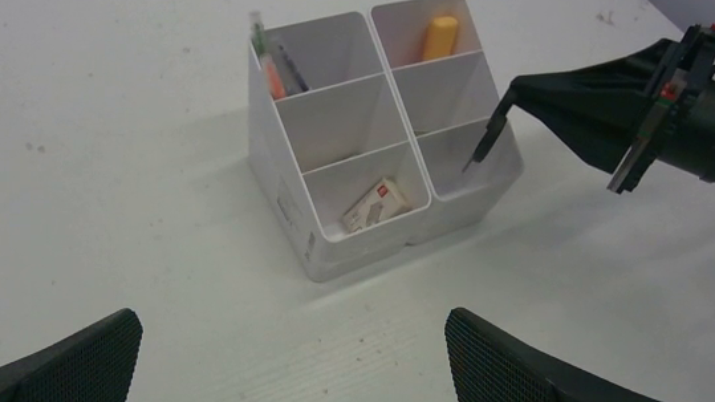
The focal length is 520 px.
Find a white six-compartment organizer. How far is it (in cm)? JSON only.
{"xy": [381, 113], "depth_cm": 41.1}
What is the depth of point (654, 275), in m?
0.478
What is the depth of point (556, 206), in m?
0.501
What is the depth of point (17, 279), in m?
0.390
